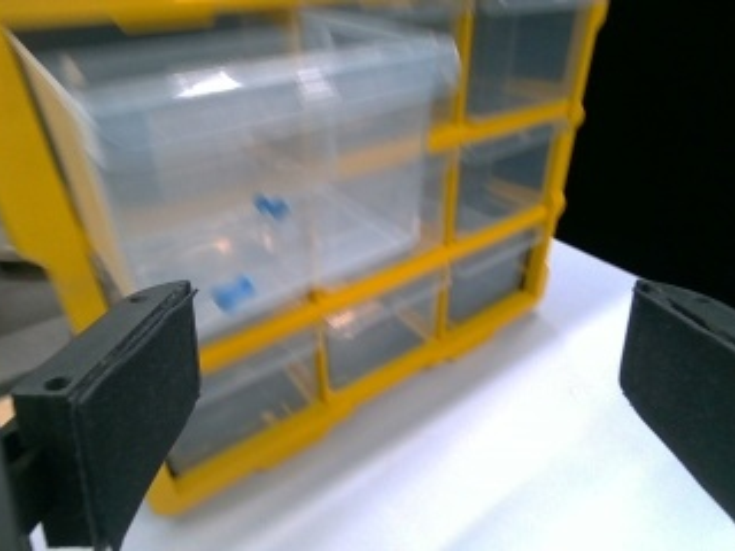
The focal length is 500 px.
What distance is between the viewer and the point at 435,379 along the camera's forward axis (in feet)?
1.431

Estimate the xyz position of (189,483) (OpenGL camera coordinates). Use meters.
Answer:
(-0.118, -0.137, -0.325)

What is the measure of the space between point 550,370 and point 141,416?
42.1 centimetres

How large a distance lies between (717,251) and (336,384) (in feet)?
3.047

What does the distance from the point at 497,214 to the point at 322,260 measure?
0.870ft

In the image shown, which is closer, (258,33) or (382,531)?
(258,33)

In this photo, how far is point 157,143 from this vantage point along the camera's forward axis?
0.386 ft

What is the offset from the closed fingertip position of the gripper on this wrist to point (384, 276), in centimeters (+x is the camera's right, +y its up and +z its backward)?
(0.5, 0.7, -24.7)

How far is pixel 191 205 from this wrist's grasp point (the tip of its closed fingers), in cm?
7.3

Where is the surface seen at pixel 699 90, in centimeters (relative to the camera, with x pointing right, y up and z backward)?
(60.2, 33.6, -91.3)

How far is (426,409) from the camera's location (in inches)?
16.09

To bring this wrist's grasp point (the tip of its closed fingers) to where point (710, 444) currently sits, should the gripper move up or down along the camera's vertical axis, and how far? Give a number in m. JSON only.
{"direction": "down", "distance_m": 0.019}

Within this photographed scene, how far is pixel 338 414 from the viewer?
384 millimetres

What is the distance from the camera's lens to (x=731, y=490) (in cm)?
7.5

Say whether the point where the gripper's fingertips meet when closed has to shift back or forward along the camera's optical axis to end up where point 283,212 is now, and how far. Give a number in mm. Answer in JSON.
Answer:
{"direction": "forward", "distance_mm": 53}

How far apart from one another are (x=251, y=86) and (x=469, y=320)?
1.221 feet

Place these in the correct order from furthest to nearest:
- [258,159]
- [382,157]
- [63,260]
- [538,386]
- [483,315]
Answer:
[483,315], [538,386], [63,260], [382,157], [258,159]

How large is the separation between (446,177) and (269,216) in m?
0.214

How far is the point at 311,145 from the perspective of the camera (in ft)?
0.526

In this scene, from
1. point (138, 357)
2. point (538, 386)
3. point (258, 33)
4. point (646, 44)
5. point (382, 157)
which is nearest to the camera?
point (138, 357)

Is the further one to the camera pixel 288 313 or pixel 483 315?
pixel 483 315

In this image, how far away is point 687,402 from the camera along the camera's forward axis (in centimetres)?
8.2

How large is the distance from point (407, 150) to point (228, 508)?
0.278 metres

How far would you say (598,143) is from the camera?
1.097m

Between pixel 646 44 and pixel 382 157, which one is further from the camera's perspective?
pixel 646 44

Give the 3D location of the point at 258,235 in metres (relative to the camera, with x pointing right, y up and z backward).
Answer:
(-0.036, 0.013, -0.165)

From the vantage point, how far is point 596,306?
20.45 inches
